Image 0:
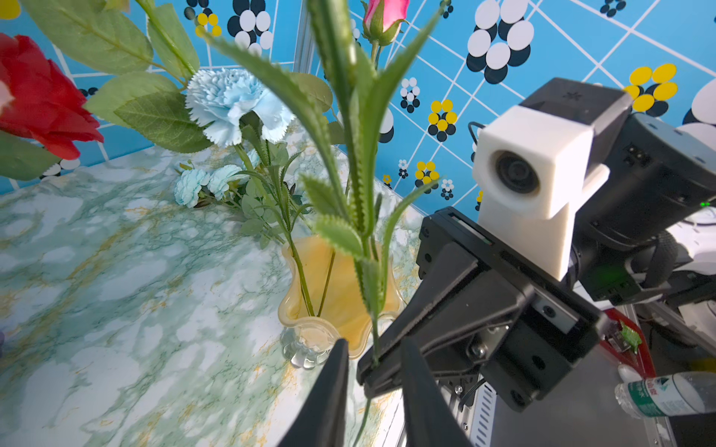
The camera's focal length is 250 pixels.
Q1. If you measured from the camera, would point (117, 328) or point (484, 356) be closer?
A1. point (484, 356)

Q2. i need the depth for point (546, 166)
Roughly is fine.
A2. about 0.08 m

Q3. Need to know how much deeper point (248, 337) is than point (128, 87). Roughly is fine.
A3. about 0.24 m

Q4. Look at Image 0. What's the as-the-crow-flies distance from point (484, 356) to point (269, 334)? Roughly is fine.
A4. about 0.39 m

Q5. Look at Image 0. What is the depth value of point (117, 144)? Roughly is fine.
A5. about 0.50 m

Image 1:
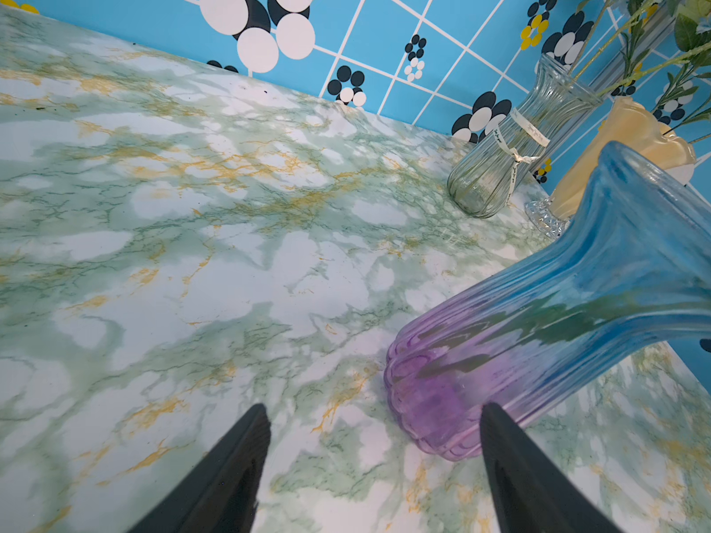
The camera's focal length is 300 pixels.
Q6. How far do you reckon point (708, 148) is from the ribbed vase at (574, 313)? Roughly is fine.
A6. about 0.72 m

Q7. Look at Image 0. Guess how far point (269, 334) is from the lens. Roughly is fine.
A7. about 0.42 m

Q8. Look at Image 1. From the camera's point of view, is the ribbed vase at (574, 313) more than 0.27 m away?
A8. no

